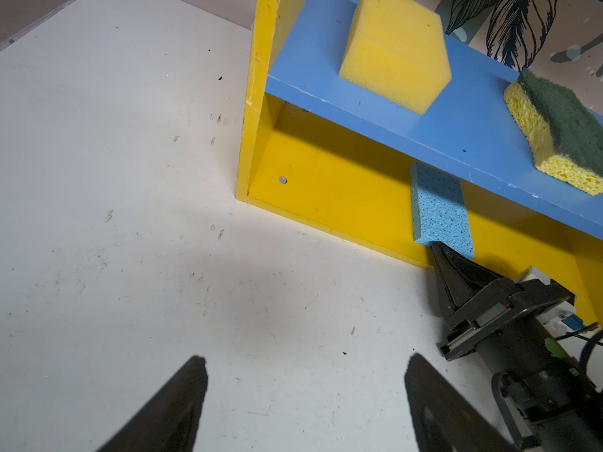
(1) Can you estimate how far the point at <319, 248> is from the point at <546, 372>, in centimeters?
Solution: 20.4 centimeters
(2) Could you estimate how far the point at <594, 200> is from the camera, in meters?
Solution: 0.208 meters
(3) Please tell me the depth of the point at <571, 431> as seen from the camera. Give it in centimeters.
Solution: 17.3 centimeters
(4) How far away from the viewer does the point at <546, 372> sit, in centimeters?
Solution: 19.0 centimeters
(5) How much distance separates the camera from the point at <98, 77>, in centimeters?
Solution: 30.1 centimeters
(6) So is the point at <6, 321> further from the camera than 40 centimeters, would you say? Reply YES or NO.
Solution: NO
